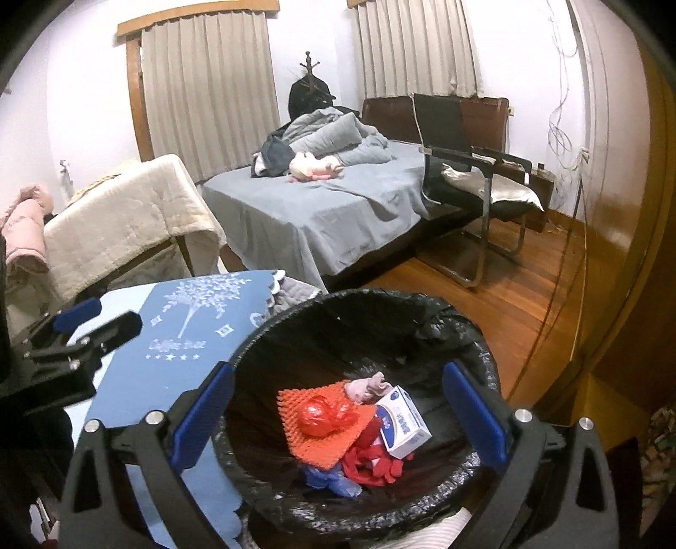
depth at the point at column 537, row 224: 164 centimetres
the point at column 162, row 406 distance from the point at column 400, row 293: 39 centimetres
the point at column 443, row 491 distance to camera: 16 centimetres
camera depth of the point at column 400, row 293: 38 centimetres
the point at column 405, row 468 to the point at column 453, row 313 straight line: 22 centimetres
depth of the point at column 162, row 406: 28 centimetres
the point at column 405, row 468 depth estimate: 28 centimetres
